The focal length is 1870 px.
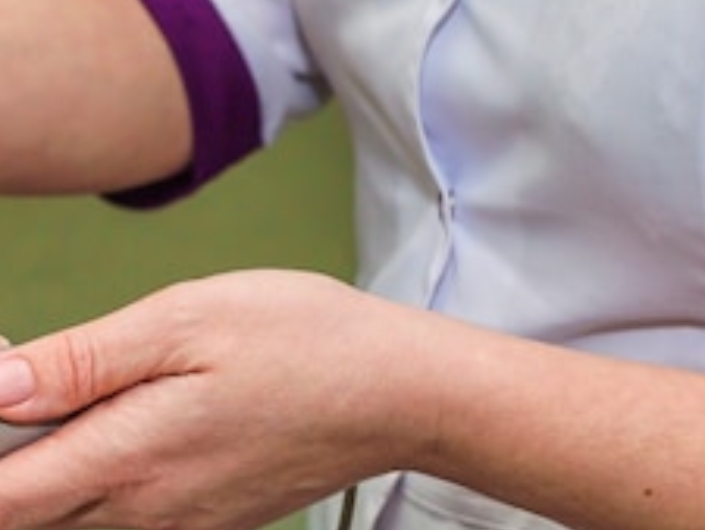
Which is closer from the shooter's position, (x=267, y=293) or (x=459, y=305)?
(x=267, y=293)

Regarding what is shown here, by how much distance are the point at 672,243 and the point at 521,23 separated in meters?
0.12

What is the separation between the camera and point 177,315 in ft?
2.35

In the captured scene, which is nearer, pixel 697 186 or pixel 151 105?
pixel 697 186

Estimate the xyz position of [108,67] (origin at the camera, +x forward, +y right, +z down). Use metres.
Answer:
(1.01, -0.13, -0.11)

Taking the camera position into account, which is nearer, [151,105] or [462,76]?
[462,76]

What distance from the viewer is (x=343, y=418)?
745mm

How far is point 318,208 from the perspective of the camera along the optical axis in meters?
1.53

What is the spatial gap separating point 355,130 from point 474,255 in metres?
0.14

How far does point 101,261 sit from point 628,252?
63 cm

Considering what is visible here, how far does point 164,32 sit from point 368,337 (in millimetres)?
340

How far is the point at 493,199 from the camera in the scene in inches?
34.6

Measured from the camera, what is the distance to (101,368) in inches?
27.8

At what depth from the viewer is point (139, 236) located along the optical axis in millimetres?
1412

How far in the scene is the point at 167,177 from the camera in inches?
42.6

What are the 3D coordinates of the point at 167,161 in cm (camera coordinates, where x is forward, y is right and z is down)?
(106, -10, -6)

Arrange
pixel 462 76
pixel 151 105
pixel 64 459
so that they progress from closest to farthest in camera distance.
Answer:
pixel 64 459
pixel 462 76
pixel 151 105

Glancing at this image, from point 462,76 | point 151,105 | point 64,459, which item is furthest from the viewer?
point 151,105

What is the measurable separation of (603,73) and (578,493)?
0.18 metres

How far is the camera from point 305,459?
29.8 inches

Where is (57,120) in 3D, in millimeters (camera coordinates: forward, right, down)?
(995, -157, -77)

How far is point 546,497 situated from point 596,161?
15 cm

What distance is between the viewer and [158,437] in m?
0.72
